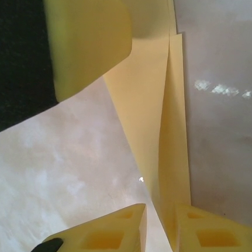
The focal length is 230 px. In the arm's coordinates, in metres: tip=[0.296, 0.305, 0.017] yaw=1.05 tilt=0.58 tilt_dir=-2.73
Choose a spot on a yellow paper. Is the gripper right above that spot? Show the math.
Yellow paper: pixel (165, 131)
Where the gripper would land: (168, 207)
Error right in the picture ≈ -0.001 m
Error up in the picture ≈ 0.033 m
Picture right, in the arm's axes = (cos(yaw), sin(yaw)) = (cos(1.05), sin(1.05)) = (0.498, 0.867)
Picture up, in the arm's axes = (-sin(yaw), cos(yaw)) = (-0.867, 0.498)
Move = error right * picture right + error up * picture up = -0.001 * (0.498, 0.867) + 0.033 * (-0.867, 0.498) = (-0.029, 0.016) m
Goal = tip + move = (0.296, 0.305) + (-0.029, 0.016) = (0.267, 0.321) m
Length of the move = sqrt((-0.029)^2 + 0.016^2) = 0.033 m
Lined up (within 0.02 m)? 0.033 >= 0.02, so no
